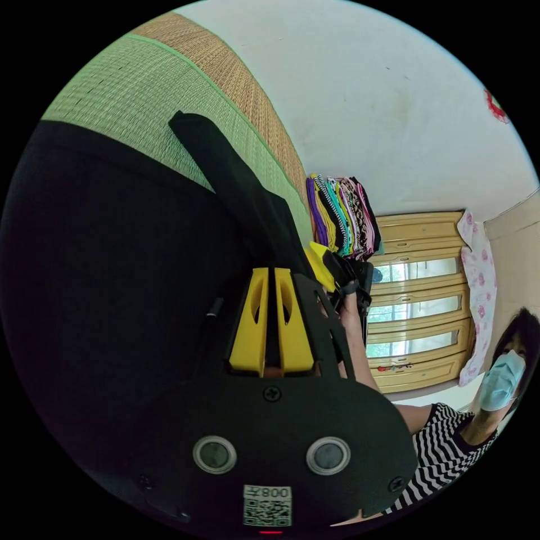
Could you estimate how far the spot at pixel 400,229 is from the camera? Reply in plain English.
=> The spot at pixel 400,229 sits about 4.7 ft away.
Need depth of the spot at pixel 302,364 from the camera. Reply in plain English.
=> Somewhere near 0.2 ft.
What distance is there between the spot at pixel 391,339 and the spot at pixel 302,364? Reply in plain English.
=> Just about 7.4 ft.
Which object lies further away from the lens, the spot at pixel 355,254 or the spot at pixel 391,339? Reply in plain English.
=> I think the spot at pixel 391,339.
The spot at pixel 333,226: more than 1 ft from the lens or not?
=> Yes.
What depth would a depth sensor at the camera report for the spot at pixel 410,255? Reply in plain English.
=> 4.6 ft.
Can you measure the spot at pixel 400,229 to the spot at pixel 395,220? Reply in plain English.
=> Around 0.4 ft, point to point.
